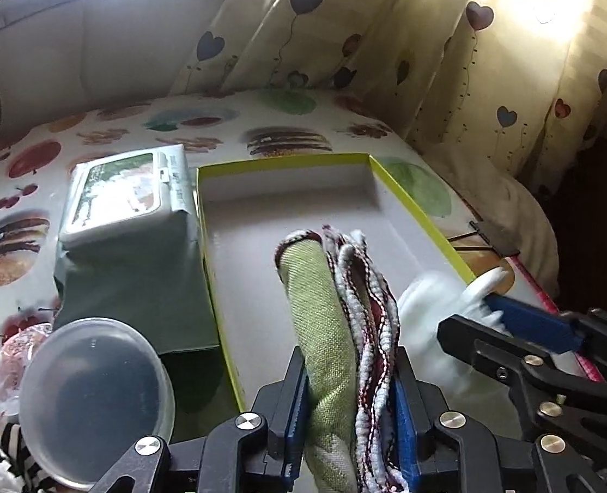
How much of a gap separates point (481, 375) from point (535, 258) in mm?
466

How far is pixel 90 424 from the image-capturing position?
0.090 metres

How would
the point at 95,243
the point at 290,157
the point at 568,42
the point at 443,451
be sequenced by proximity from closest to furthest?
the point at 443,451 → the point at 95,243 → the point at 290,157 → the point at 568,42

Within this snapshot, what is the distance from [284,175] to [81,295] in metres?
0.189

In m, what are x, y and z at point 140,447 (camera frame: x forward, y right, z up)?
(0.065, -0.042, -0.048)

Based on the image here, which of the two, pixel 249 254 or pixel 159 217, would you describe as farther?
pixel 249 254

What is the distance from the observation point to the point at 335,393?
92mm

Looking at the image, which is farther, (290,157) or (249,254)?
(290,157)

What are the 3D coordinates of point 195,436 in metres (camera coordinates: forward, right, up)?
(0.142, -0.057, -0.093)

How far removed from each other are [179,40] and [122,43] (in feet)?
0.331

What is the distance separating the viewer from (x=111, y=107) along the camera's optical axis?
43.7 cm

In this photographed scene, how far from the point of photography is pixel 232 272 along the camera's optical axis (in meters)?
0.219

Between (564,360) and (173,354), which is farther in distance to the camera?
(564,360)

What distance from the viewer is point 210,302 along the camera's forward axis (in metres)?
0.158

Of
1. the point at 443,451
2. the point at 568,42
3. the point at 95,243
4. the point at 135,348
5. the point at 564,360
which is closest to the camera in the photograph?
the point at 443,451

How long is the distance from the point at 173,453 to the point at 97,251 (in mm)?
111

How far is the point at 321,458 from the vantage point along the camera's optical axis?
0.084 metres

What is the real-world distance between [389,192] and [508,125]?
0.550 m

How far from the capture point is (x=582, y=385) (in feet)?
0.250

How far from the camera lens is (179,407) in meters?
0.151

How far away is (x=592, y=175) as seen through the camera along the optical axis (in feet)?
2.057

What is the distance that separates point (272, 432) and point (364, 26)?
21.38 inches

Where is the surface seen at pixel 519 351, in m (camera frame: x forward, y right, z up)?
(0.107, 0.084, -0.040)
